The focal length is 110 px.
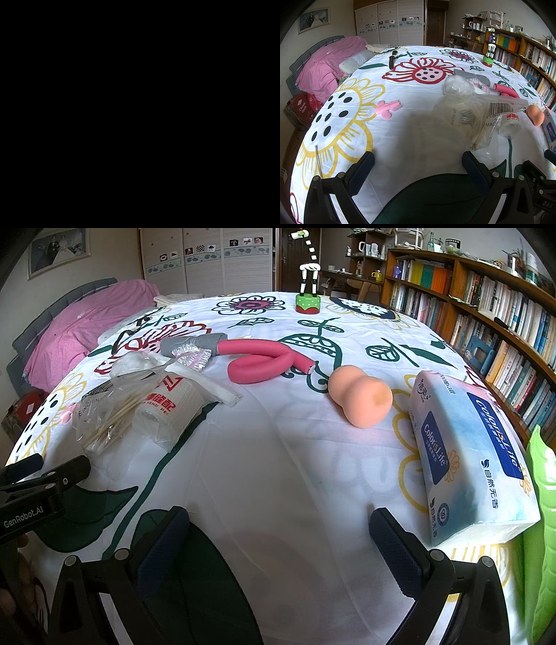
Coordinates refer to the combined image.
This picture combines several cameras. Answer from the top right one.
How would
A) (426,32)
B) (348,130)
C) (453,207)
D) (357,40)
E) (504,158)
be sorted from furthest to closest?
(426,32) > (357,40) > (348,130) > (504,158) > (453,207)

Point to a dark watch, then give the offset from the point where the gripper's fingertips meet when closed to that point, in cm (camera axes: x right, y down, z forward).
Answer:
[392,60], offset (-7.5, -20.7, 12.8)

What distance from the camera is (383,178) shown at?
3.74 inches

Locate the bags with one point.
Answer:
(469, 117)

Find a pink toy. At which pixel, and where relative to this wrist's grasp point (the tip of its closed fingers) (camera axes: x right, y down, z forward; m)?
[387,107], offset (-0.046, -0.056, 0.023)

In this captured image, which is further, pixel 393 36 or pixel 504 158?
pixel 393 36

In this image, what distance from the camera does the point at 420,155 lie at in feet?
0.37

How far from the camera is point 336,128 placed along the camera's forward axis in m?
0.13

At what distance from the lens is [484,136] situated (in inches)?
3.70

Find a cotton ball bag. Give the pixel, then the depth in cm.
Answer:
[457,86], 14.3 cm

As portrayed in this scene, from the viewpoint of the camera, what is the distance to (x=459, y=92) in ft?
0.47

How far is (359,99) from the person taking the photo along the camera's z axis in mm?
173

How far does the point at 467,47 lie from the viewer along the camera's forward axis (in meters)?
2.02

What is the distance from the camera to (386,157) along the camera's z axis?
0.361ft

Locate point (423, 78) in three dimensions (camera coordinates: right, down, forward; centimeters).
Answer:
(0.9, -9.1, 21.1)

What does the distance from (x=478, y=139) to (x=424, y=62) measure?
254mm

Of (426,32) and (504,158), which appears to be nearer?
(504,158)

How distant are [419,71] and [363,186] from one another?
0.24 m

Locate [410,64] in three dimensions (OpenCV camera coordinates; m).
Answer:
(-0.023, -0.157, 0.260)

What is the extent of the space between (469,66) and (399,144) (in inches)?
12.00

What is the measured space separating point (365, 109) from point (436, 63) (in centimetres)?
22.9
